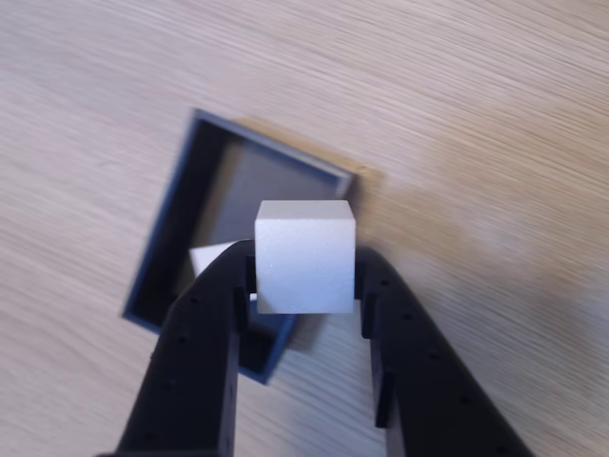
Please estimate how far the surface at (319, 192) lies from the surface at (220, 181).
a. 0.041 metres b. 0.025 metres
a.
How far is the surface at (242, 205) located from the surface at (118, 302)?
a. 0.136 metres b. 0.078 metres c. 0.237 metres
b.
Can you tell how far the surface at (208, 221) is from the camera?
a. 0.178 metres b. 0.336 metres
a.
